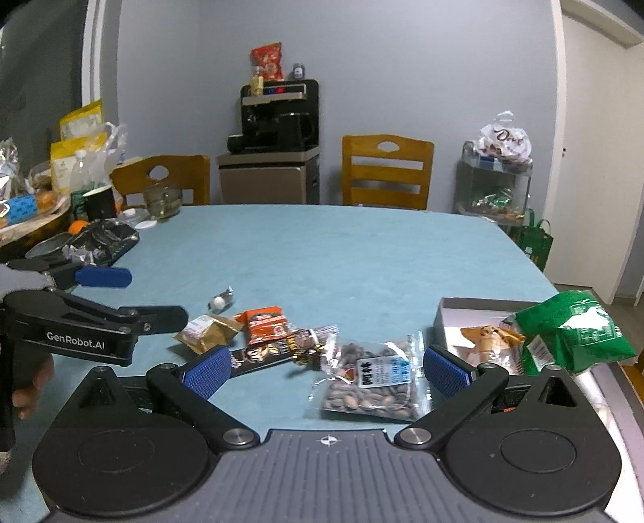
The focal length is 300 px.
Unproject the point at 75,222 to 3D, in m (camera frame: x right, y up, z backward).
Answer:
(-0.581, 0.120, -0.497)

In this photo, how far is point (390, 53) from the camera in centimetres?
114.8

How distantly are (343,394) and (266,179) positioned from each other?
1121 millimetres

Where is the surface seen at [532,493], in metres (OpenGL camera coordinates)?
(0.035, -0.037, -0.031)

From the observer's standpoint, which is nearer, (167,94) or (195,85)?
(167,94)

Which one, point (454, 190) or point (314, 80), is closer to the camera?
point (314, 80)

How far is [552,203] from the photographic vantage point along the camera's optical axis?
1.331 metres

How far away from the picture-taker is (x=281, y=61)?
1.249 m

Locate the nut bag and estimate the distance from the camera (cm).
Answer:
[372,378], 23.4 cm

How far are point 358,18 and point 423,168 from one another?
85.7 centimetres

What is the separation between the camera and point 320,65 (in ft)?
4.052

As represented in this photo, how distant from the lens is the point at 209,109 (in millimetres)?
1417

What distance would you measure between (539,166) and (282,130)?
53.95 inches

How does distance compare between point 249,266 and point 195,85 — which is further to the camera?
point 195,85

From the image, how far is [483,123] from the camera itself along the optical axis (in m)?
1.227

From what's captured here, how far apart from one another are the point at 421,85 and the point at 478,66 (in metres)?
0.337

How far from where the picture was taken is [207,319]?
28.1 centimetres

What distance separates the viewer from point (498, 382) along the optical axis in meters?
0.075
